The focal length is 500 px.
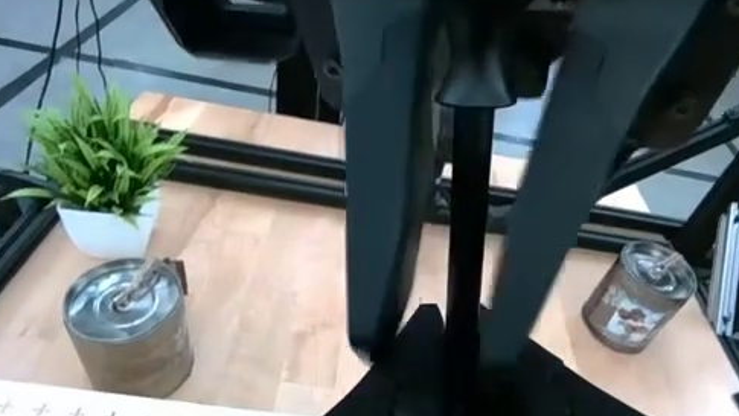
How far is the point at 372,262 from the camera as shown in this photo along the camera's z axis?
6.8cm

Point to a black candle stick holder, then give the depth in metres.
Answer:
(470, 215), 0.082 metres

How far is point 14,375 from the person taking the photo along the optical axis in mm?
389

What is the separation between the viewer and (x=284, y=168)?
62.9cm

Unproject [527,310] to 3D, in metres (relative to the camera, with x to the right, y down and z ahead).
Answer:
(0.021, 0.013, 0.063)

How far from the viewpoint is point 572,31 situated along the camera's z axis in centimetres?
7.2

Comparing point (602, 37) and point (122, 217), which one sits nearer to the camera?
point (602, 37)

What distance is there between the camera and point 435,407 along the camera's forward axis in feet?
0.201

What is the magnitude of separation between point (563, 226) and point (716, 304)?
0.624m

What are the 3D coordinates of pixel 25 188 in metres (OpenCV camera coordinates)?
(-0.338, -0.019, 0.505)

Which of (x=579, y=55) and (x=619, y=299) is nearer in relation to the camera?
(x=579, y=55)

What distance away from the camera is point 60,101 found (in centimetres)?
214.9

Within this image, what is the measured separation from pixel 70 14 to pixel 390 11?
3.288 m

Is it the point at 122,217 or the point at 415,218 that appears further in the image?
the point at 122,217

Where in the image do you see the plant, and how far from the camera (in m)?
[98, 160], 0.411 m

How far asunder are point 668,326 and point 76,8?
10.045 ft

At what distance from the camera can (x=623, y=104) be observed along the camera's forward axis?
68mm

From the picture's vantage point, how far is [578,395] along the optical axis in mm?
62

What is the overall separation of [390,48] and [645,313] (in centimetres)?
48.1

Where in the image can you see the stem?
(470, 261)
